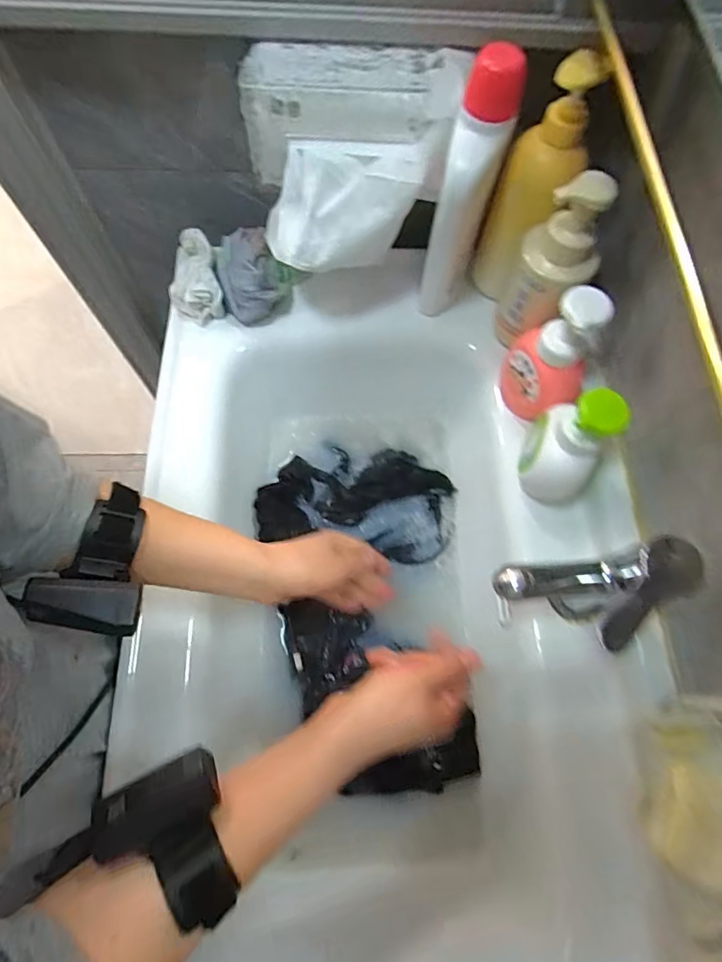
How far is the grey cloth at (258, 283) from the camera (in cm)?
58.5
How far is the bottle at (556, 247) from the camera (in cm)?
49.1
